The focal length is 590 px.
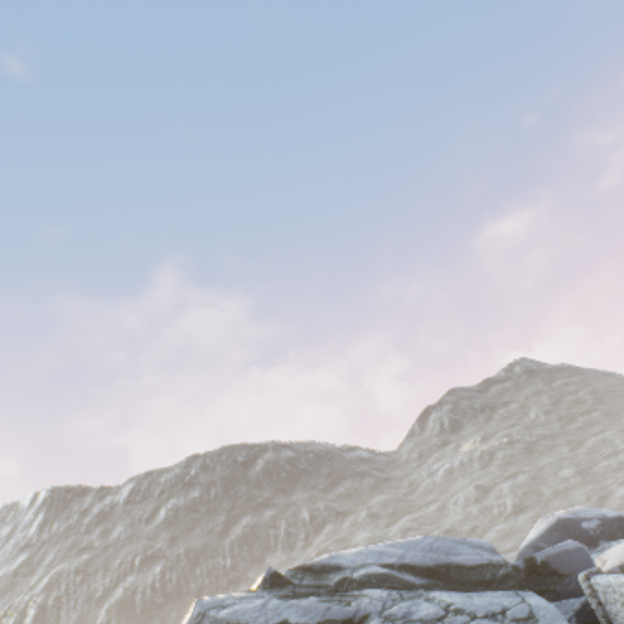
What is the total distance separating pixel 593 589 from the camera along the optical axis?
17596 millimetres

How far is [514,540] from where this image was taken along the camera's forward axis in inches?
2151

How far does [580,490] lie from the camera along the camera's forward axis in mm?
62123

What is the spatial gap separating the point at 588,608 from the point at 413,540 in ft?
22.8

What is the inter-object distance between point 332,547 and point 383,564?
2310 inches

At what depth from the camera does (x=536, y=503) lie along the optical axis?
63730 mm

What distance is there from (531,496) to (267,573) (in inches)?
2159

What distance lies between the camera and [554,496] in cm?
6368

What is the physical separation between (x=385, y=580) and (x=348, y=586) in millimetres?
1287

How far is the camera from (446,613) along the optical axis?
16316 mm

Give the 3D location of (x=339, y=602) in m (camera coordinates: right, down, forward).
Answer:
(0.93, 9.27, 17.74)

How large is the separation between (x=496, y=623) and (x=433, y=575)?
4.75 meters

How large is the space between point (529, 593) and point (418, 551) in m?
5.10

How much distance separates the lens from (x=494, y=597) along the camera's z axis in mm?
17182

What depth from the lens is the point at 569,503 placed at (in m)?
59.6

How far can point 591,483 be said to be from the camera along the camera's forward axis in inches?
2491

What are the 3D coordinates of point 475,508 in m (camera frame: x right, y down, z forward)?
(20.73, 25.04, 70.00)

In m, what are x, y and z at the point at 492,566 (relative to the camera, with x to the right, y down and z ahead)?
(6.53, 9.23, 19.85)
